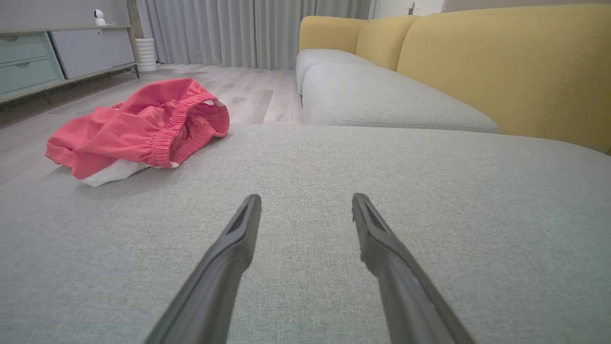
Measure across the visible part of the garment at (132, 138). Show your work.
Physical span ≈ 20.7 cm
Edges: (71, 167), (218, 99)
Span in the image = √((218 − 71)² + (167 − 99)²) = 162 px
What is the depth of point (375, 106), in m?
0.69
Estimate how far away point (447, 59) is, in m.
1.02
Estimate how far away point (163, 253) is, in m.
0.19
